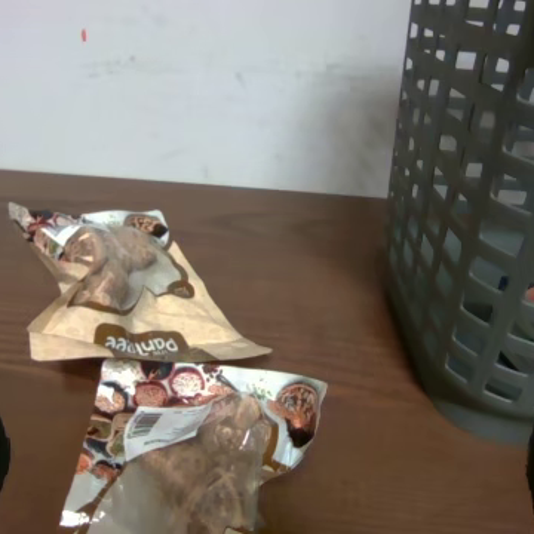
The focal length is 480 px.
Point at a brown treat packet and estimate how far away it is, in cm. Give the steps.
Pixel: (199, 429)
Edges: (83, 445), (302, 456)
Size in pixels = √((302 - 83)² + (456 - 445)²) = 219 px
Physical size ≈ 12.1 cm
Depth = focal length · physical size / size in pixels = 480 · 12.1 / 219 = 26.5 cm
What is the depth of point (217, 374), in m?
0.294
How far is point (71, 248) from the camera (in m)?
0.385
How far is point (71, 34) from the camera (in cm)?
53.8
